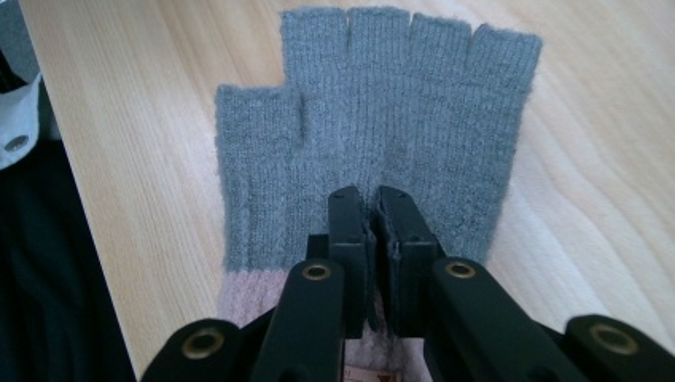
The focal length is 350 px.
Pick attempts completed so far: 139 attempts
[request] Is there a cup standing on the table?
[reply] No, there isn't
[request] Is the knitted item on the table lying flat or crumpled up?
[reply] Lying flat
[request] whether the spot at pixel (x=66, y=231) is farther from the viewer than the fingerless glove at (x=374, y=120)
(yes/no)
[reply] yes
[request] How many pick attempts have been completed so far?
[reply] So far, 139 attempts have been completed.
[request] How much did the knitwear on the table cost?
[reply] I can't tell its price from the photo.
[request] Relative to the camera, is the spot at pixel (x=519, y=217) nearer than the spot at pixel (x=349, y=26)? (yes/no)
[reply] no
